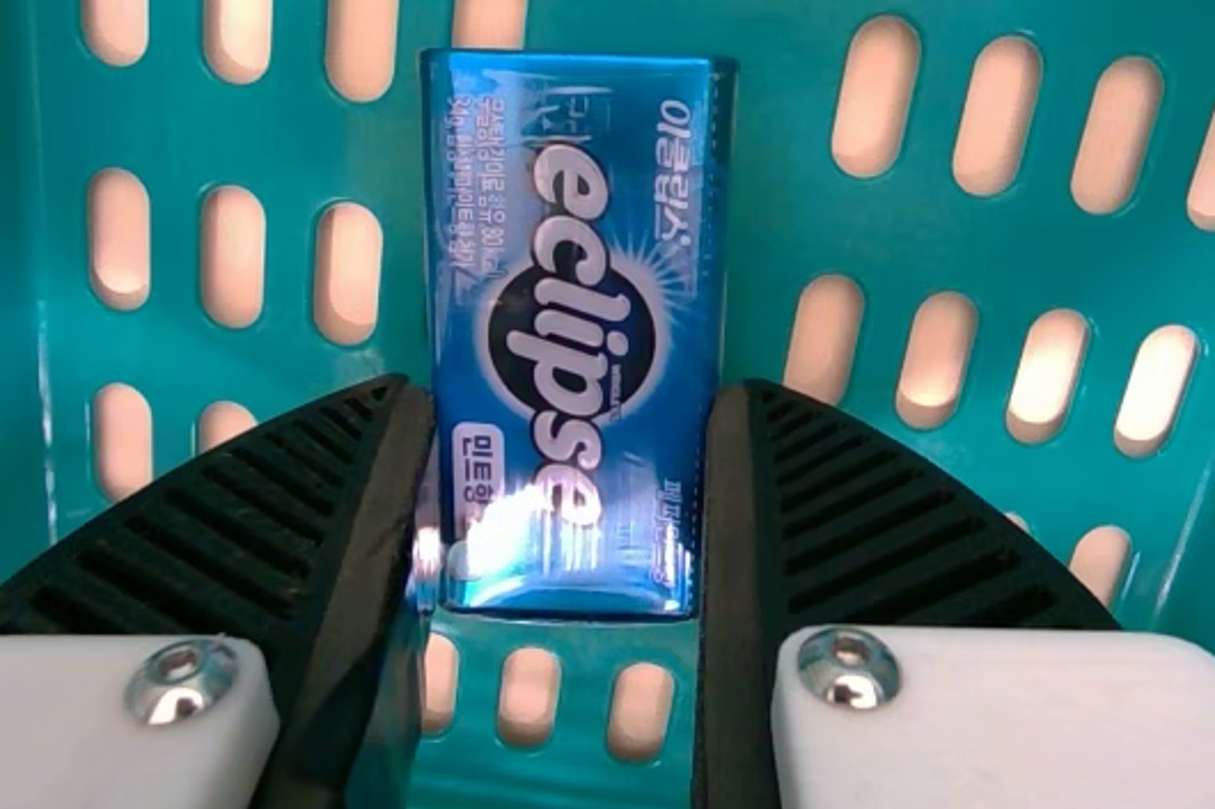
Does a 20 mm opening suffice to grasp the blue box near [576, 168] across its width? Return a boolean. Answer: False
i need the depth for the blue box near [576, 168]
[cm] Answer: ~11.1 cm
